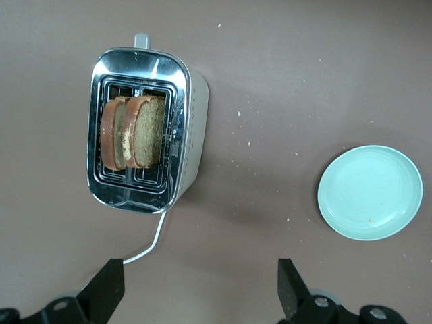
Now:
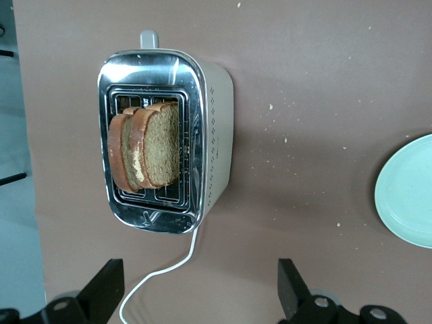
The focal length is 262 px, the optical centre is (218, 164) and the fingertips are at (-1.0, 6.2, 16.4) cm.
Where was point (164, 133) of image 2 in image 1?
[150, 121]
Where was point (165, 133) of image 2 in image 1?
[151, 121]
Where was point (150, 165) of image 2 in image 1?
[137, 146]
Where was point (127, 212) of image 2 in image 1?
[106, 191]
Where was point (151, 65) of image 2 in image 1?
[146, 62]
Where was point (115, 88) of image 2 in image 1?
[109, 78]
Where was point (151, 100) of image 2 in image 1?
[141, 92]
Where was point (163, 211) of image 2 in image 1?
[140, 191]
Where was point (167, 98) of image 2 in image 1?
[155, 92]
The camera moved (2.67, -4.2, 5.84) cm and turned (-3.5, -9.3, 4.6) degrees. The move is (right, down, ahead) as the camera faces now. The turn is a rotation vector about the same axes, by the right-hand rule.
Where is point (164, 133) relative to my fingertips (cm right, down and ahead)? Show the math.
Match in image 1: (150, 121)
Lens distortion: small
With the camera's turn undone = (150, 121) rotated by (3.5, 9.3, -4.6) degrees = (190, 110)
Parallax in x = 190 - 164 = 26 px
Pixels from centre = 190 - 218 = -28 px
Depth = (focal length * move right - pixels from centre * move ahead) / parallax = (262 * 2.67 - (-28) * 5.84) / 26 = (699.54 - (-163.52)) / 26 = 863.06 / 26 = 33.2 cm
Right of the camera = (x - centre x) * depth / focal length = (164 - 218) * 33.2 / 262 = -6.8 cm
Down from the camera = (y - centre y) * depth / focal length = (133 - 164) * 33.2 / 262 = -3.9 cm
From the fingertips = (right, down, depth) - fingertips = (-6.8, -3.9, 33.2) - (-1.0, 6.2, 16.4) = (-5.8, -10.1, 16.8) cm
If I closed now, would that point be between the fingertips? no
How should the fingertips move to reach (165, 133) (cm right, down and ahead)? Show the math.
Match in image 1: (151, 121)
Lens distortion: small
With the camera's turn undone = (151, 121) rotated by (3.5, 9.3, -4.6) degrees = (191, 110)
Parallax in x = 191 - 165 = 26 px
Pixels from centre = 191 - 218 = -27 px
Depth = (focal length * move right - pixels from centre * move ahead) / parallax = (262 * 2.67 - (-27) * 5.84) / 26 = (699.54 - (-157.68)) / 26 = 857.22 / 26 = 33.0 cm
Right of the camera = (x - centre x) * depth / focal length = (165 - 218) * 33.0 / 262 = -6.7 cm
Down from the camera = (y - centre y) * depth / focal length = (133 - 164) * 33.0 / 262 = -3.9 cm
From the fingertips = (right, down, depth) - fingertips = (-6.7, -3.9, 33.0) - (-1.0, 6.2, 16.4) = (-5.7, -10.1, 16.6) cm
If I closed now, would that point be between the fingertips? no
